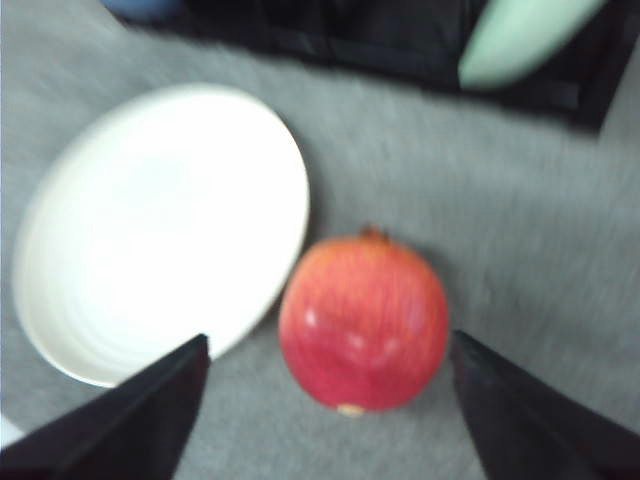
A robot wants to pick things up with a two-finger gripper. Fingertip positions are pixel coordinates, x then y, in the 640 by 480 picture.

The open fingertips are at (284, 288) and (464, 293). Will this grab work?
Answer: Yes

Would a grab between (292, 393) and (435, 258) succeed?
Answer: Yes

